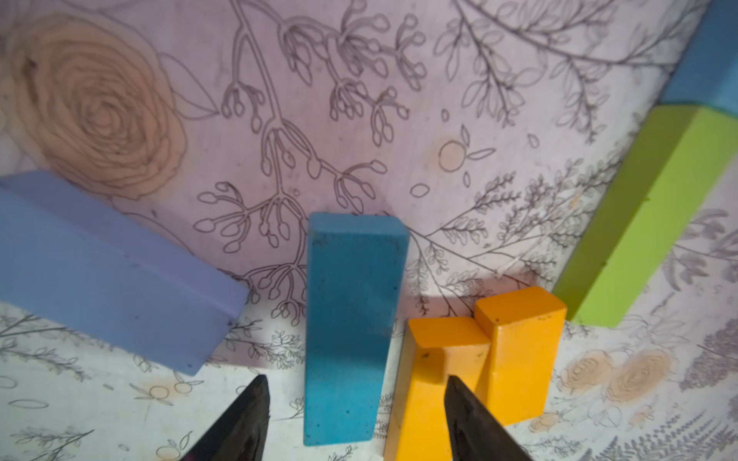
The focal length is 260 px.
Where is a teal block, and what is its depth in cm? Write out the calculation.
Pixel: (350, 312)
Edges: (306, 328), (392, 333)
Apparent span = √((392 − 306)² + (333 − 328)²) = 86 px
True span ≈ 2.8 cm
Distance = focal length × true span ÷ apparent span = 260 × 2.8 ÷ 86 = 8.5 cm
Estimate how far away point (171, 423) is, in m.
0.105
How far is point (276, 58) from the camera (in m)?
0.063
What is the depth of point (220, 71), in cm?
6.3
